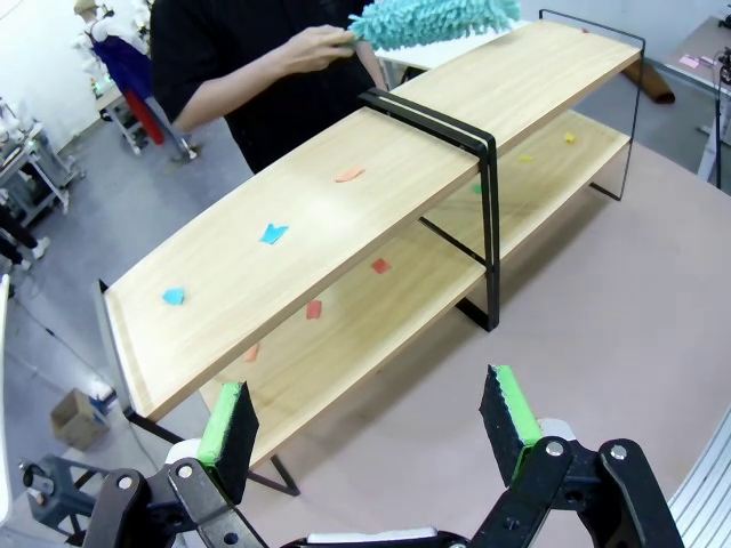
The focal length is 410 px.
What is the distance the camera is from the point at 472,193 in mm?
615

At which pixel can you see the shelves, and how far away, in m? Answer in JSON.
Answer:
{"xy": [377, 206], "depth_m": 0.377}

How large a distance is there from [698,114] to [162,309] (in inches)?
128.96

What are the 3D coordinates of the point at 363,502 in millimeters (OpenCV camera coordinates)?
(-4, 318, 533)

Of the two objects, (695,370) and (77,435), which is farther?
(77,435)

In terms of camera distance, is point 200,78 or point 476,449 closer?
point 476,449

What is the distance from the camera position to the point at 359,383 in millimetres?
479

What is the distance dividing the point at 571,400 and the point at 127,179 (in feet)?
12.851

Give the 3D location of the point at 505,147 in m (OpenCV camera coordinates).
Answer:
(0.143, -0.137, 0.395)

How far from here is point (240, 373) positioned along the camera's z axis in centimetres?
52.2

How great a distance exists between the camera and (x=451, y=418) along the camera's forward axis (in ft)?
1.894

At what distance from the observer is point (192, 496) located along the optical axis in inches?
3.19

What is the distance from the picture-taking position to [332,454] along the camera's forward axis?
1.928 ft

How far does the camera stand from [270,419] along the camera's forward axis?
47.2 centimetres

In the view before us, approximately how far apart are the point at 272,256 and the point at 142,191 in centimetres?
332.2

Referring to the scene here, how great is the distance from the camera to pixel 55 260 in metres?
2.881

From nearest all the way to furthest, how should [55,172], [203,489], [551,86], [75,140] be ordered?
1. [203,489]
2. [551,86]
3. [55,172]
4. [75,140]

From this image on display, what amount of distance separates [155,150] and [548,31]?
3.885 meters
